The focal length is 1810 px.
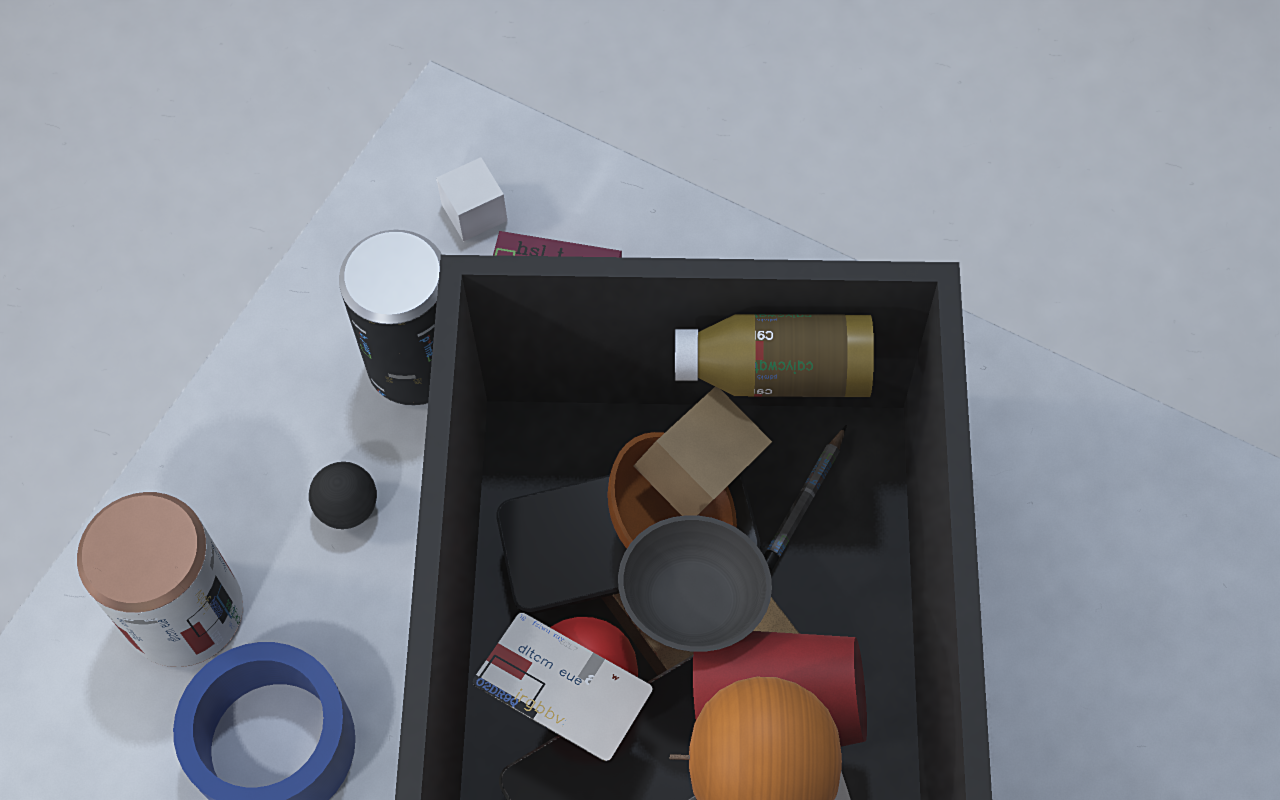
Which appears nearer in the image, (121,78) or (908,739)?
(908,739)

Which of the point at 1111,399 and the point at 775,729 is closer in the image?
the point at 775,729

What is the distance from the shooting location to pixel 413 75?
2.299 meters

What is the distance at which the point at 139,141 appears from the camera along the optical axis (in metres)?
2.261

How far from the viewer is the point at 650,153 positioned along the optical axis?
2243 millimetres

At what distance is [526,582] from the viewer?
109.1cm

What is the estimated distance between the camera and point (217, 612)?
108.4 cm

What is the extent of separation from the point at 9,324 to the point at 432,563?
1355 mm

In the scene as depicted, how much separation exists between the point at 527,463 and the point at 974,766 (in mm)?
383

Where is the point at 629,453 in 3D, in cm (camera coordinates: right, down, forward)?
(-0.6, 3.2, 106.8)

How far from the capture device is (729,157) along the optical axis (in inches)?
88.14

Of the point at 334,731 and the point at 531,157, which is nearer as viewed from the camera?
the point at 334,731

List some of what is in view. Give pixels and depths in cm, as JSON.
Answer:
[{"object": "block", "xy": [702, 453], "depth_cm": 104.5}, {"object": "pencil", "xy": [803, 500], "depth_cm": 115.0}]

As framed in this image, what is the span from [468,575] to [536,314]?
0.165 metres

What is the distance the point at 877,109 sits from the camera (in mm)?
2267

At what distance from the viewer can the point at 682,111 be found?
7.447 feet

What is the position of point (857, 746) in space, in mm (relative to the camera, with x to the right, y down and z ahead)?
(131, 209, 1089)

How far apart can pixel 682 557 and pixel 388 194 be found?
39.4 centimetres
